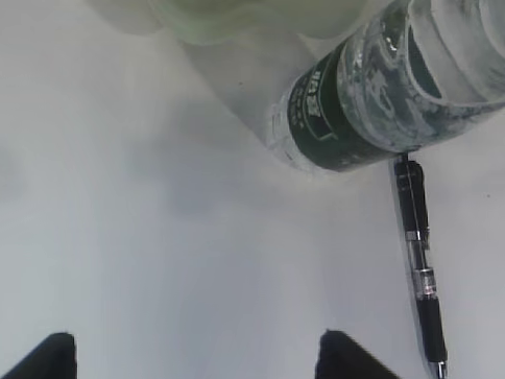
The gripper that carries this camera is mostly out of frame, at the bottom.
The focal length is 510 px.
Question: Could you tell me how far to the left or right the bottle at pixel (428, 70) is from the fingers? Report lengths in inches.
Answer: right: 3.0 in

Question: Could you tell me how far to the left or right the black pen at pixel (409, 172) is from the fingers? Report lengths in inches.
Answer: right: 5.1 in

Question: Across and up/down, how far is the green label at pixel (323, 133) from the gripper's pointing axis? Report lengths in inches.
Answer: right: 2.3 in; up: 1.2 in

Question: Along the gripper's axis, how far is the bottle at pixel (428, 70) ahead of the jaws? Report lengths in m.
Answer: 0.078 m

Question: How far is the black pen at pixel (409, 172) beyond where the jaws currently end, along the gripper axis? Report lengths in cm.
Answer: 20.3 cm

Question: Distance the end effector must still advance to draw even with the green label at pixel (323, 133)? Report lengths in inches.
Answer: 5.3 in

